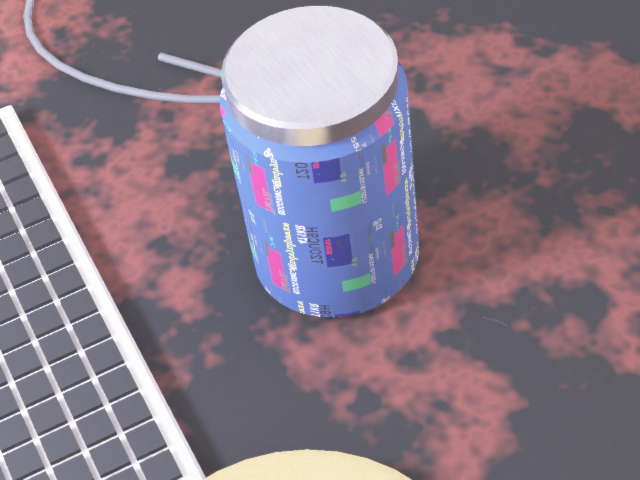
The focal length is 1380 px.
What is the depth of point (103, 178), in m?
0.807
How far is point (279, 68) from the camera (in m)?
0.639
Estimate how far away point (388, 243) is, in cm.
69.0
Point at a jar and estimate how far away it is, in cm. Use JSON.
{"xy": [322, 158], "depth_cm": 62.7}
